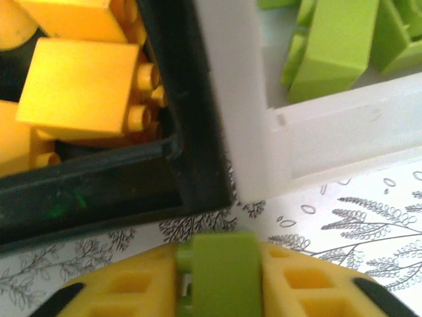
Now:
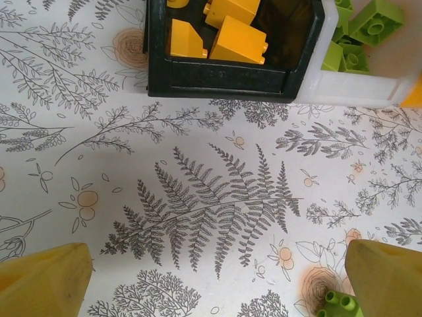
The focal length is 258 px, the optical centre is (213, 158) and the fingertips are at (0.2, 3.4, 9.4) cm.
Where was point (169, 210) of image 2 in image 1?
out of view
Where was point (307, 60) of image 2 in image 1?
[203, 108]
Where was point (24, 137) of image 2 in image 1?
out of view
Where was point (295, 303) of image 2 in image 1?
out of view
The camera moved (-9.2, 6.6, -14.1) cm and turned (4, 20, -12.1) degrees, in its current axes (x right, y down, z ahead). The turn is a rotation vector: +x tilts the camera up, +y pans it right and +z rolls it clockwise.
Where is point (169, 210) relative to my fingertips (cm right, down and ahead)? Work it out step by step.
Same point in image 1: out of view, so can't triangulate
Depth ≈ 18.9 cm
Right of the camera = (x - centre x) * depth / focal length = (169 - 213) * 18.9 / 258 = -3.2 cm
Down from the camera = (y - centre y) * depth / focal length = (210 - 158) * 18.9 / 258 = 3.8 cm
Offset = (right, down, depth) - fingertips = (-3.2, 3.8, 18.9) - (0.2, 3.4, 9.4) = (-3.4, 0.4, 9.5) cm
Between the fingers? no
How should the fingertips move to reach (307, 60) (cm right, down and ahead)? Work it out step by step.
Same point in image 1: (203, 108)
Lens distortion: small
Without the rotation = (203, 108) rotated by (-4, -20, 12.1) degrees = (119, 113)
Disparity in x = 119 - 307 = -188 px
Pixels from centre = 119 - 213 = -94 px
Depth = (focal length * move right - pixels from centre * move ahead) / disparity = (258 * (-9.2) - (-94) * (-14.1)) / (-188) = (-2373.6 - 1325.4) / (-188) = -3699 / (-188) = 19.7 cm
Right of the camera ≈ 7.3 cm
Down from the camera ≈ -7.6 cm
Offset = (right, down, depth) - fingertips = (7.3, -7.6, 19.7) - (0.2, 3.4, 9.4) = (7.1, -11.0, 10.3) cm
Between the fingers? no
